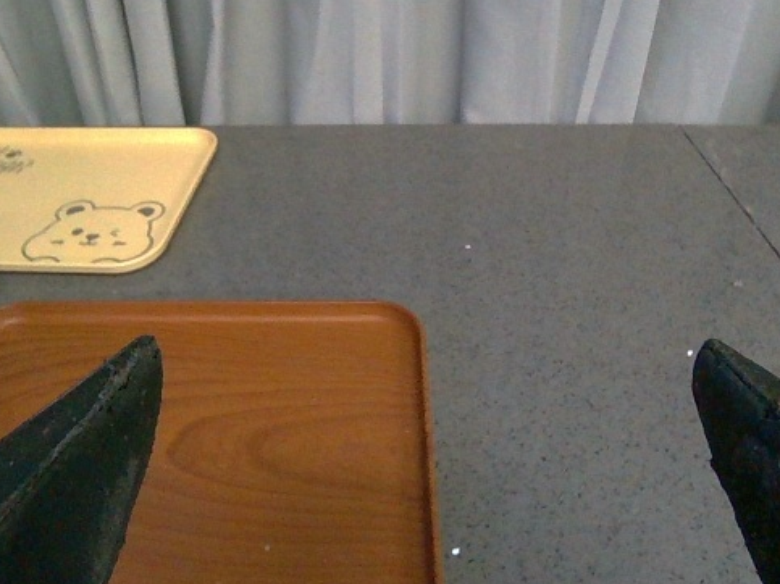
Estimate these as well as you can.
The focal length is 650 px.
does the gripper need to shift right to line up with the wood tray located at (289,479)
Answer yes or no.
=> no
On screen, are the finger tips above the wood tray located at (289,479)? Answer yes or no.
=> Yes.
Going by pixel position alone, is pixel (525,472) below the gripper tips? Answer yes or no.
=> Yes.
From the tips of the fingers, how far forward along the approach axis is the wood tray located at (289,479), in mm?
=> Around 148 millimeters forward.
